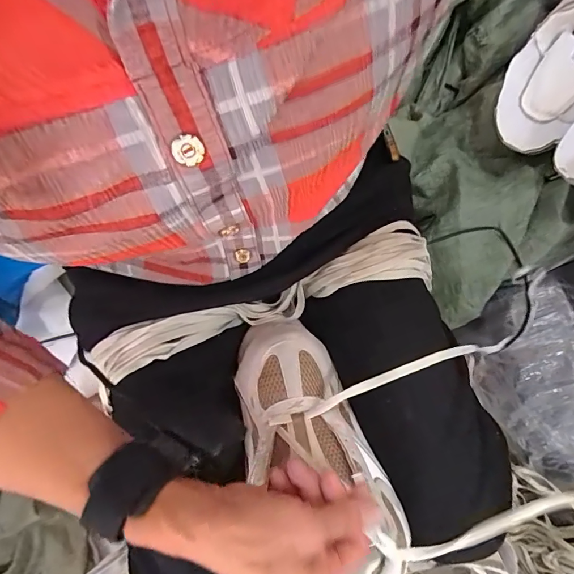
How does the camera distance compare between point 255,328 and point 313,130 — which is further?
point 255,328

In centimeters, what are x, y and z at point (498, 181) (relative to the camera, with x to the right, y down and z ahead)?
(34.1, -16.8, 63.6)

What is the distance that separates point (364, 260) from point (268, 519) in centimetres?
24.3

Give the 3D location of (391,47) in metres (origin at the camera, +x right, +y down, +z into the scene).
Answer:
(0.047, -0.104, 0.186)

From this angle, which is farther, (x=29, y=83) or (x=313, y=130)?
(x=313, y=130)

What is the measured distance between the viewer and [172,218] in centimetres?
21.4

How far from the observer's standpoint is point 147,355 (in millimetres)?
389

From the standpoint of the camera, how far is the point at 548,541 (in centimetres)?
59.8

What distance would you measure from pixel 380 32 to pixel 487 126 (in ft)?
1.98

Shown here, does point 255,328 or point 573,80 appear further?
point 573,80

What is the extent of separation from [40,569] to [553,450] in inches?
31.97

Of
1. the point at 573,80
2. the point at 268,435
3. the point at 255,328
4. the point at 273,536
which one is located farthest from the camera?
the point at 573,80

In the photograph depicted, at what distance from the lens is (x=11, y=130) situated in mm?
169

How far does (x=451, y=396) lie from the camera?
36.1 cm

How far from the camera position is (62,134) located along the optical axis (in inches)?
7.02

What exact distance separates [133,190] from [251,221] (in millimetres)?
75

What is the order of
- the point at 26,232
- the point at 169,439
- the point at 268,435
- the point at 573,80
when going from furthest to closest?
1. the point at 573,80
2. the point at 268,435
3. the point at 169,439
4. the point at 26,232

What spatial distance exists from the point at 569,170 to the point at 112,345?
0.60 meters

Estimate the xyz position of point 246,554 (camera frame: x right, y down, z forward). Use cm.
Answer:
(-2.0, 14.5, 22.3)

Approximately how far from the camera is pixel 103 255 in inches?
9.20

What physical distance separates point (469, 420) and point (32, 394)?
32.1 cm

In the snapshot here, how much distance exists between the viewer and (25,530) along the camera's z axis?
0.69m

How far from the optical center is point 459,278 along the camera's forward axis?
0.64m
